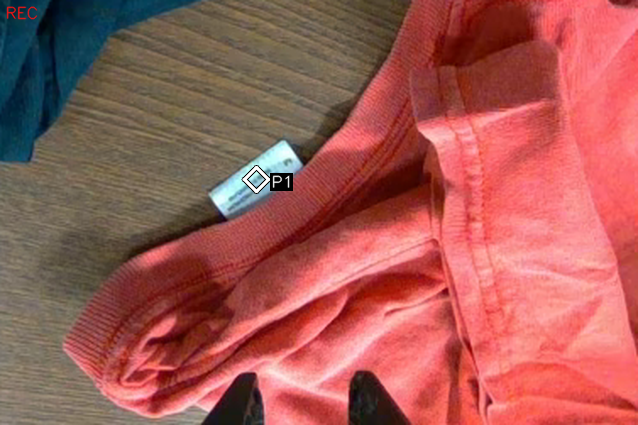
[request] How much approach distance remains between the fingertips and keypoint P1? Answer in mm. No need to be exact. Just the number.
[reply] 109
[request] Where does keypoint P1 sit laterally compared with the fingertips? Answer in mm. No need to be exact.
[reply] 19 left
